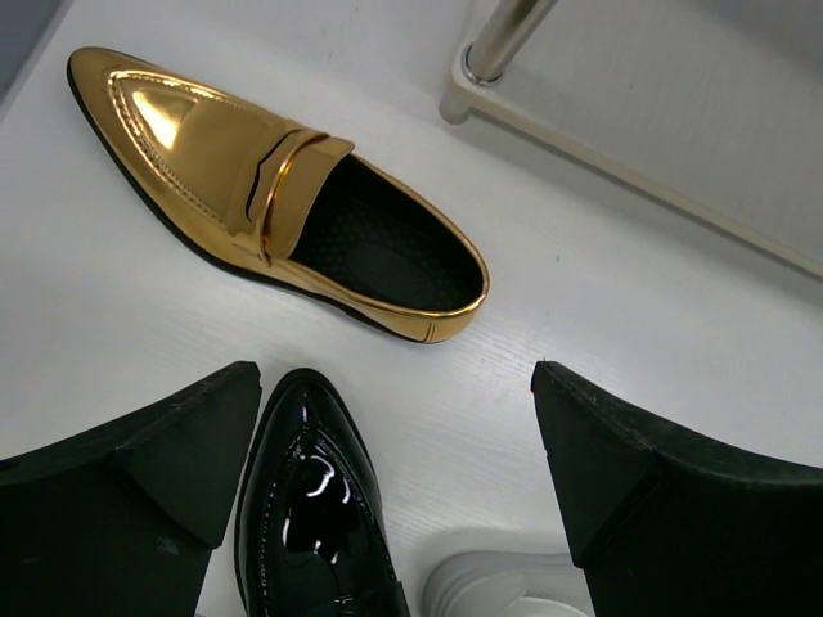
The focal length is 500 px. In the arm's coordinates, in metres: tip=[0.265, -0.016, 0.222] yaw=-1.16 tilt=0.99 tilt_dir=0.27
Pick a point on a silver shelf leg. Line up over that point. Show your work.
Silver shelf leg: pixel (512, 22)
Going straight down, the gripper lands at: (341, 362)
Offset right in the picture ≈ 0.079 m
Offset up in the picture ≈ 0.182 m
Picture right, in the arm's axes = (cos(yaw), sin(yaw)) = (cos(-1.16), sin(-1.16)) = (0.399, -0.917)
Picture up, in the arm's axes = (-sin(yaw), cos(yaw)) = (0.917, 0.399)
Move = offset right × picture right + offset up × picture up = 0.079 × (0.399, -0.917) + 0.182 × (0.917, 0.399) = (0.198, 0.000) m
New position = tip + move = (0.265, -0.016) + (0.198, 0.000) = (0.463, -0.016) m
Distance to move = √(0.198² + 0.000²) = 0.198 m
Lined up to begin with (within 0.02 m)? 0.198 ≥ 0.02, so no
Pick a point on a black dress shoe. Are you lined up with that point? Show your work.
Black dress shoe: pixel (313, 558)
Going straight down, the gripper lands at: (341, 362)
Offset right in the picture ≈ -0.021 m
Offset up in the picture ≈ -0.111 m
Picture right, in the arm's axes = (cos(yaw), sin(yaw)) = (cos(-1.16), sin(-1.16)) = (0.399, -0.917)
Picture up, in the arm's axes = (-sin(yaw), cos(yaw)) = (0.917, 0.399)
Move = offset right × picture right + offset up × picture up = -0.021 × (0.399, -0.917) + (-0.111) × (0.917, 0.399) = (-0.110, -0.025) m
New position = tip + move = (0.265, -0.016) + (-0.110, -0.025) = (0.155, -0.041) m
Distance to move = √((-0.110)² + (-0.025)²) = 0.113 m
Lined up (within 0.02 m)? 0.113 ≥ 0.02, so no
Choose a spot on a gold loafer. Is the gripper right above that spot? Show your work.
Gold loafer: pixel (270, 196)
Going straight down, the gripper lands at: (341, 362)
Offset right in the picture ≈ -0.046 m
Offset up in the picture ≈ 0.094 m
Picture right, in the arm's axes = (cos(yaw), sin(yaw)) = (cos(-1.16), sin(-1.16)) = (0.399, -0.917)
Picture up, in the arm's axes = (-sin(yaw), cos(yaw)) = (0.917, 0.399)
Move = offset right × picture right + offset up × picture up = -0.046 × (0.399, -0.917) + 0.094 × (0.917, 0.399) = (0.068, 0.080) m
New position = tip + move = (0.265, -0.016) + (0.068, 0.080) = (0.333, 0.064) m
Distance to move = √(0.068² + 0.080²) = 0.105 m
Lined up (within 0.02 m)? 0.105 ≥ 0.02, so no
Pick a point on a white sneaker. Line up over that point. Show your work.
White sneaker: pixel (472, 584)
Going straight down, the gripper lands at: (341, 362)
Offset right in the picture ≈ 0.089 m
Offset up in the picture ≈ -0.153 m
Picture right, in the arm's axes = (cos(yaw), sin(yaw)) = (cos(-1.16), sin(-1.16)) = (0.399, -0.917)
Picture up, in the arm's axes = (-sin(yaw), cos(yaw)) = (0.917, 0.399)
Move = offset right × picture right + offset up × picture up = 0.089 × (0.399, -0.917) + (-0.153) × (0.917, 0.399) = (-0.105, -0.143) m
New position = tip + move = (0.265, -0.016) + (-0.105, -0.143) = (0.160, -0.159) m
Distance to move = √((-0.105)² + (-0.143)²) = 0.177 m
Lined up to begin with (within 0.02 m)? 0.177 ≥ 0.02, so no
